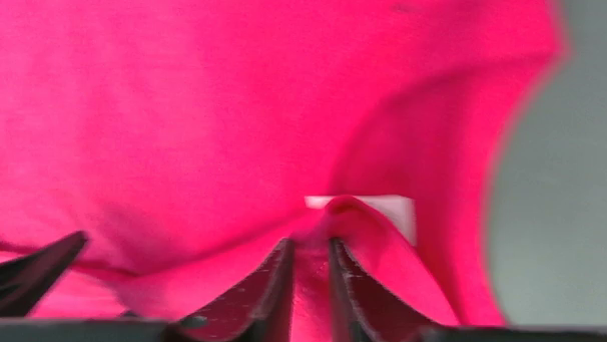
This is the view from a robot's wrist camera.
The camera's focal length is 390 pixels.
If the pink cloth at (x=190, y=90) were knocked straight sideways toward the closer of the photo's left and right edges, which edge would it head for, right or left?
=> left
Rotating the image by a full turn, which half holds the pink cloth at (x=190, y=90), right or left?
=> left
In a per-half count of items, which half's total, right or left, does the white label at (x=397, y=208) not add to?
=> left
